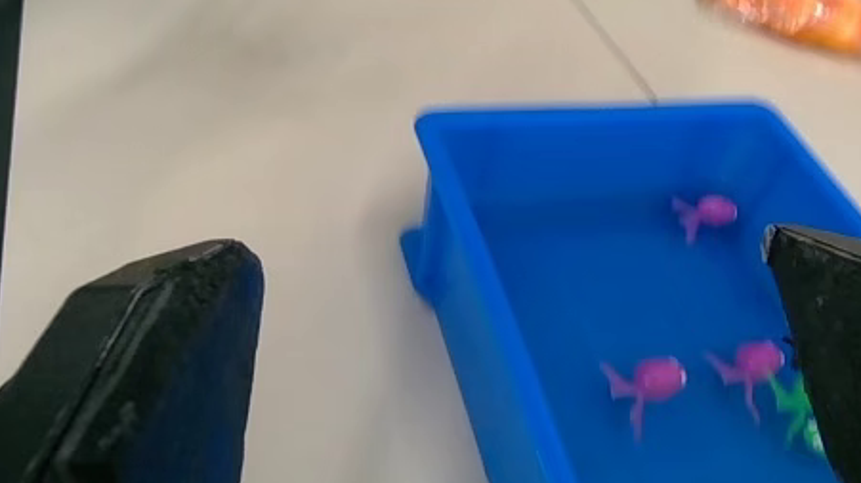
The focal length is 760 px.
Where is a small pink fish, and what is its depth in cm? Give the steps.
Location: (657, 375)
Edge pixels: (625, 398), (681, 366)
Size in pixels = sqrt((681 - 625)^2 + (398 - 366)^2) = 64 px
Actual size: about 2.9 cm
Depth = focal length * actual size / size in pixels = 760 * 2.9 / 64 = 34.4 cm
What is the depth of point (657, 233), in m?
0.421
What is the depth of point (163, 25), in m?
0.506
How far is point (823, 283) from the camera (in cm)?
8.7
